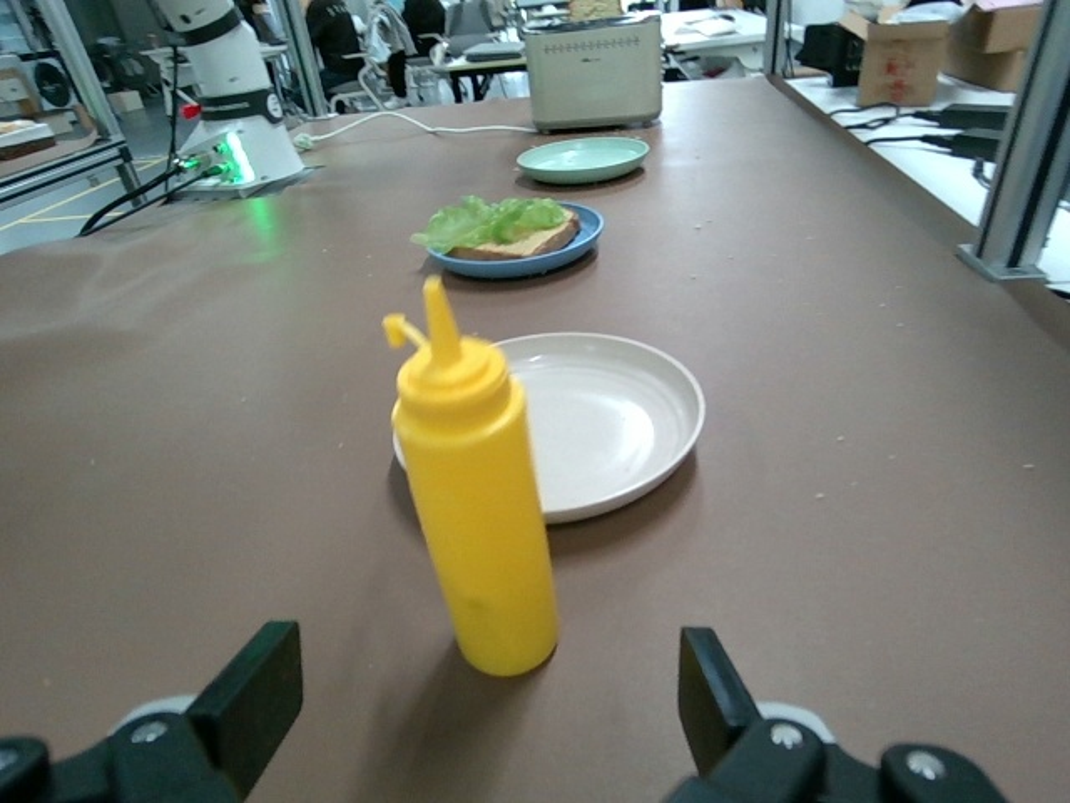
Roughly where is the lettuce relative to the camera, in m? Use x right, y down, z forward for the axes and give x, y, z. (-0.075, -0.197, 0.709)
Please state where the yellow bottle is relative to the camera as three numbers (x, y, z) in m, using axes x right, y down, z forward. (-0.025, 0.001, 0.207)
